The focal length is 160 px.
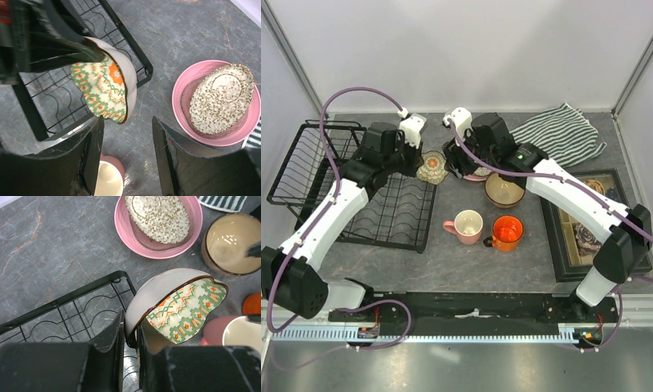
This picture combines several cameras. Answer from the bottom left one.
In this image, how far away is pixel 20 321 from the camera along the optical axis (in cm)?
32.7

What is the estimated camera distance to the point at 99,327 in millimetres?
358

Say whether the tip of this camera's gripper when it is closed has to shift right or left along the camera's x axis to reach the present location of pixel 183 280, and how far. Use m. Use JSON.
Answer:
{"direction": "right", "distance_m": 0.036}

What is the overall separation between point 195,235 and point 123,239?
0.527 feet

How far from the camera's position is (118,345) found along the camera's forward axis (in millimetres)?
83

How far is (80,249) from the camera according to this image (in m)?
0.379

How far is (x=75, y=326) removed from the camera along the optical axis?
35.7cm

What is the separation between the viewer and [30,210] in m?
0.391

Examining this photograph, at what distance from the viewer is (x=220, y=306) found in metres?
0.362

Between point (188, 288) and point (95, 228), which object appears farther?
point (95, 228)

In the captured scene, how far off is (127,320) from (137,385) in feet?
0.933

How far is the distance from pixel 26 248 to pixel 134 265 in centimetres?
26.2

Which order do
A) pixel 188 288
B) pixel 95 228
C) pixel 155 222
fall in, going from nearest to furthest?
1. pixel 188 288
2. pixel 155 222
3. pixel 95 228

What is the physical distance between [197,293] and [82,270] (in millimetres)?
287

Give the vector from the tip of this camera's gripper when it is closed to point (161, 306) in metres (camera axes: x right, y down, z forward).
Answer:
(0.032, -0.006, 0.022)

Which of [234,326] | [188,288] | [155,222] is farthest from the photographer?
[155,222]

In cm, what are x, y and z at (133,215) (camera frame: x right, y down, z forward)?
(0.1, -17.3, 35.1)

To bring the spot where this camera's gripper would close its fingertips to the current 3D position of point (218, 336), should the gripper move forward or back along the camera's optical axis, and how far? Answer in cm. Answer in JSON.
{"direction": "forward", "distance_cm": 11.9}

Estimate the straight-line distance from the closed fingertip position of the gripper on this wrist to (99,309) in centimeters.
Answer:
22.6

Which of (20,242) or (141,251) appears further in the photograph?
(20,242)

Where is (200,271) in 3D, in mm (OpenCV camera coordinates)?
(48, -16, 114)

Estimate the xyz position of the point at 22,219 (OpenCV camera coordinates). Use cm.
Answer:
(-27.1, -18.5, 38.8)

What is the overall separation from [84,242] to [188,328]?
313mm

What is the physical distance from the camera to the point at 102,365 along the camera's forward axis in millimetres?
49

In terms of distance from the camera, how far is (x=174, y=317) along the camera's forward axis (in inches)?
7.10

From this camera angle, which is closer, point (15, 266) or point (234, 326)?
point (234, 326)

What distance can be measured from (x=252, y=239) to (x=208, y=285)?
285 mm
